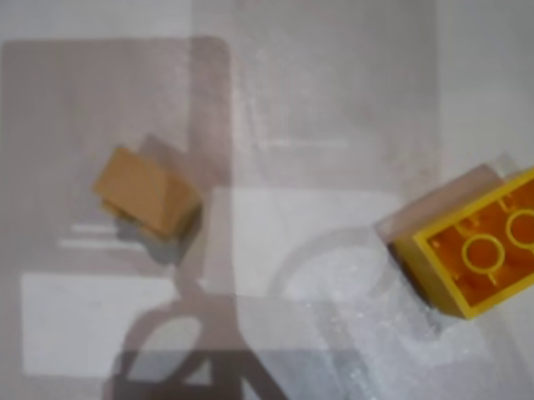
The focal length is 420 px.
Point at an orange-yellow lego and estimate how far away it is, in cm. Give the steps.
Pixel: (486, 250)
Edge pixels: (469, 201), (521, 290)
Size in the image = √((521 - 469)² + (290 - 201)²) = 103 px
Physical size ≈ 1.5 cm
Distance from the camera = focal length · physical size / size in the image = 420 · 1.5 / 103 = 6.1 cm
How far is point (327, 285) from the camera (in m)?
0.076
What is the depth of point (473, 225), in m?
0.069
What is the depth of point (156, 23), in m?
0.081
